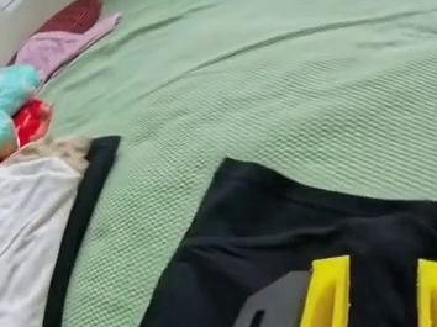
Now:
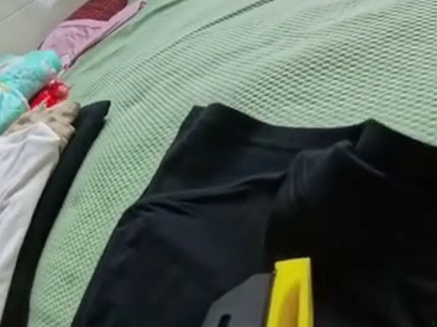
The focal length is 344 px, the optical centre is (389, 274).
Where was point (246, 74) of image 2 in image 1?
[264, 128]
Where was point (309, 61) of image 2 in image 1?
[319, 122]
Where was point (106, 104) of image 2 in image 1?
[117, 139]
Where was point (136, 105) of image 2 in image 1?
[148, 142]
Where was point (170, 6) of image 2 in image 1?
[154, 29]
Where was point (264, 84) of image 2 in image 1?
[283, 141]
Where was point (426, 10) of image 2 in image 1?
[412, 79]
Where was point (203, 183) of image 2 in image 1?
[252, 231]
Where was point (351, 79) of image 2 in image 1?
[358, 145]
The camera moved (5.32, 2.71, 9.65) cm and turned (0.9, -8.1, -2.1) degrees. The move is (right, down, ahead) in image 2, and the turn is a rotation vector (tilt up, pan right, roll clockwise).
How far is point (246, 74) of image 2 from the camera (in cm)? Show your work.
In image 1: (264, 128)
Lens distortion: too large to triangulate
Depth by eye: about 29.0 cm
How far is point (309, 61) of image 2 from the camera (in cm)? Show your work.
In image 1: (319, 122)
Lens distortion: too large to triangulate
Depth by eye: about 27.5 cm
